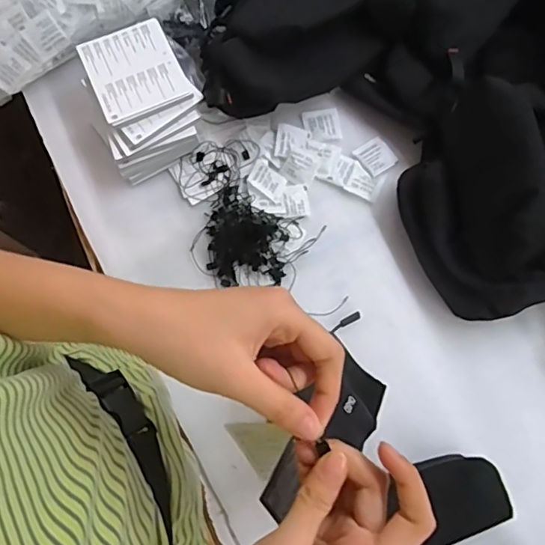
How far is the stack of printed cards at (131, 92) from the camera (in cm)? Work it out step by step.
Edge pixels: (109, 33), (173, 165)
Real span ≈ 15.9 cm
Span in pixels = √((173 − 109)² + (165 − 33)²) = 147 px
Focal length ≈ 530 px
Depth = focal length × real span / span in pixels = 530 × 15.9 / 147 = 57.3 cm
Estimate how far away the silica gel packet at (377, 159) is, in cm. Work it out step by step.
Edge pixels: (364, 143), (386, 171)
Real span ≈ 4.1 cm
Span in pixels = √((386 − 364)² + (171 − 143)²) = 36 px
Depth = focal length × real span / span in pixels = 530 × 4.1 / 36 = 60.4 cm
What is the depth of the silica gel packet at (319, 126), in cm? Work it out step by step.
Edge pixels: (302, 124), (340, 124)
Real span ≈ 4.4 cm
Span in pixels = 340 − 302 = 38 px
Depth = focal length × real span / span in pixels = 530 × 4.4 / 38 = 61.4 cm
